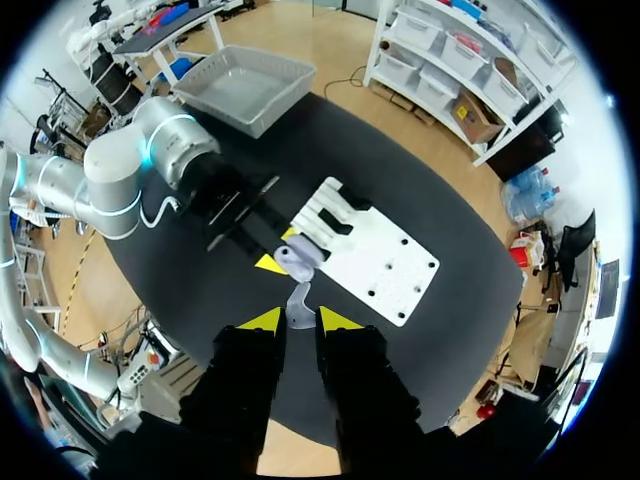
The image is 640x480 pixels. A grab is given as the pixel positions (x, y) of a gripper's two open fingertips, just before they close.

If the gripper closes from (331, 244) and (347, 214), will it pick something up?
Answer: Yes

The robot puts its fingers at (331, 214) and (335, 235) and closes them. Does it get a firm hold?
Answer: No

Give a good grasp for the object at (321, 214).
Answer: [[327, 233], [339, 216]]

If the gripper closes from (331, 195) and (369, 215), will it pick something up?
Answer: Yes

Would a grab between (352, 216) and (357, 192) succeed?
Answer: Yes

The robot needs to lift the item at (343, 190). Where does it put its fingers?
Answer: [[337, 185], [370, 215]]

